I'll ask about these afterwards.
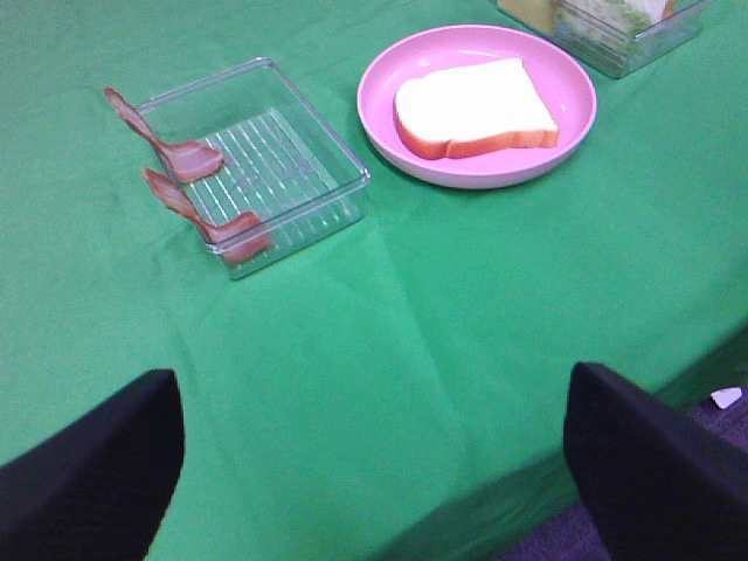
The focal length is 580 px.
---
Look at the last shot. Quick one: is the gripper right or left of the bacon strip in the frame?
Right
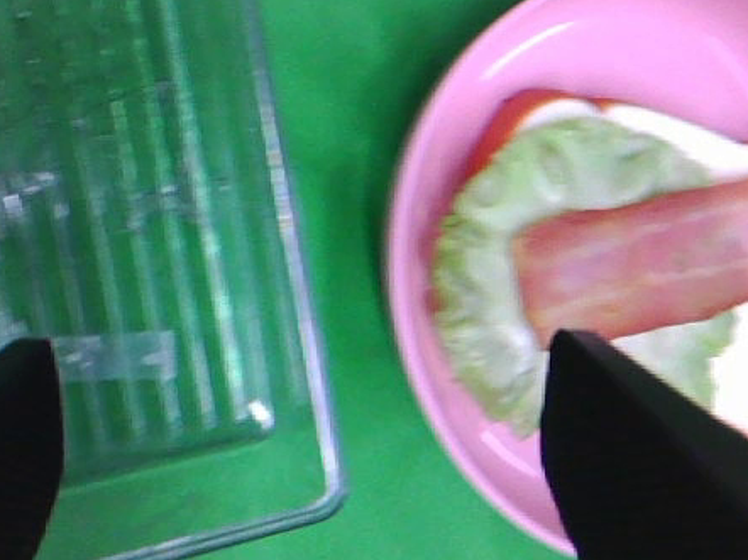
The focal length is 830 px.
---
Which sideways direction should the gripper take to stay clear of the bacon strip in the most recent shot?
Left
